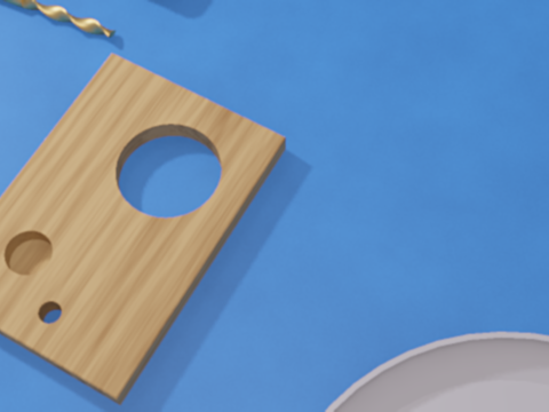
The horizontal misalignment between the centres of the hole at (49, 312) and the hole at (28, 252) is 25 millimeters.
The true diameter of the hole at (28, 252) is 18 millimeters.
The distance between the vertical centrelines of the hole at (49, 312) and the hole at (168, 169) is 70 millimeters.
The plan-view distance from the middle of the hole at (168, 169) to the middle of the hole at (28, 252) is 61 millimeters.
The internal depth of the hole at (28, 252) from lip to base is 8 millimeters.
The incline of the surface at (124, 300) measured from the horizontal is 0°.
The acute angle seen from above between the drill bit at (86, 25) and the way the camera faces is 65°.
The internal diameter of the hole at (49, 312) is 9 millimeters.
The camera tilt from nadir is 26°.
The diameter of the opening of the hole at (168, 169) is 41 millimeters.
